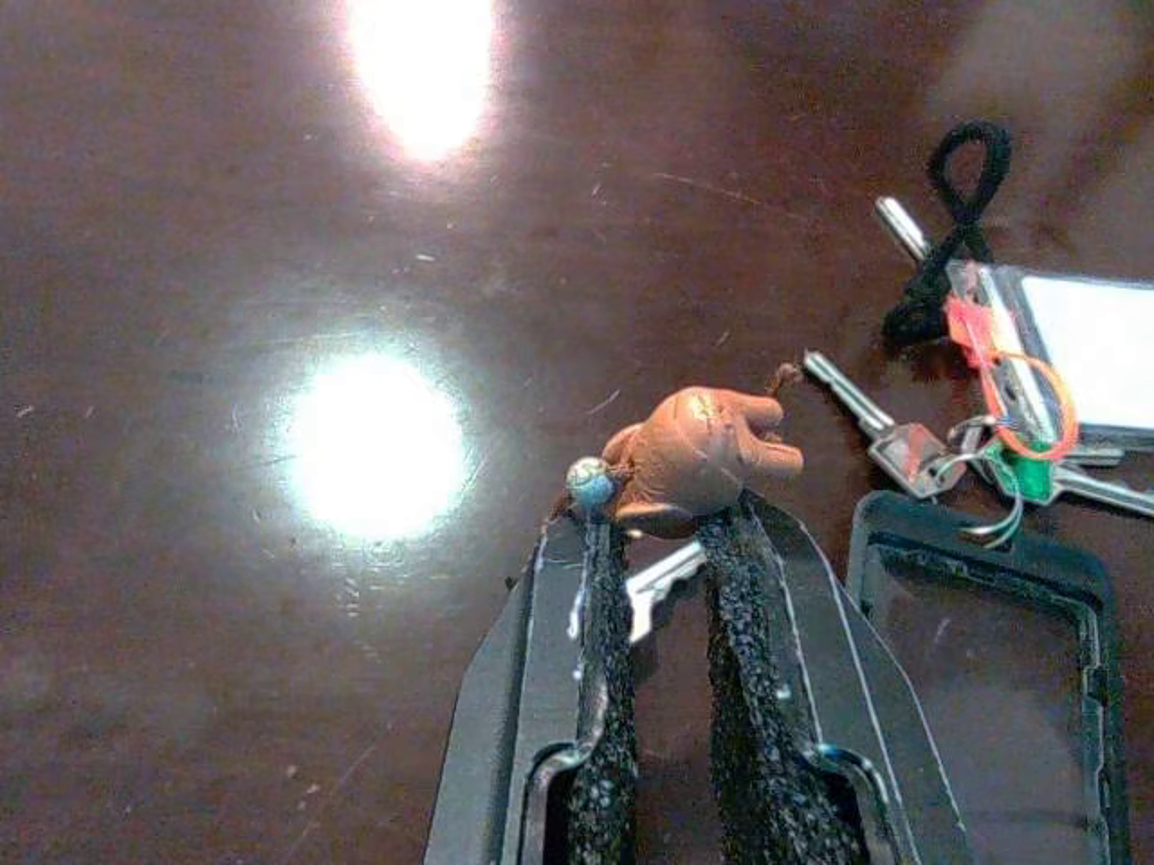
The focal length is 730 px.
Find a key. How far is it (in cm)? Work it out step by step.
Location: (907, 451)
Endpoints: (809, 352), (947, 489)
Size in pixels = sqrt((947 - 809)^2 + (489 - 352)^2) = 194 px
True size ≈ 4.7 cm
Depth = focal length * true size / size in pixels = 730 * 4.7 / 194 = 17.7 cm
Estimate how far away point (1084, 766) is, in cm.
14.4
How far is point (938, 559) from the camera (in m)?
0.16
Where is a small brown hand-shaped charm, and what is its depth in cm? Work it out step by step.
Location: (687, 460)
Endpoints: (613, 501), (780, 409)
Size in pixels = sqrt((780 - 613)^2 + (501 - 409)^2) = 191 px
True size ≈ 2.5 cm
Depth = focal length * true size / size in pixels = 730 * 2.5 / 191 = 9.6 cm
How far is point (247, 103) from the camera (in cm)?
22.5
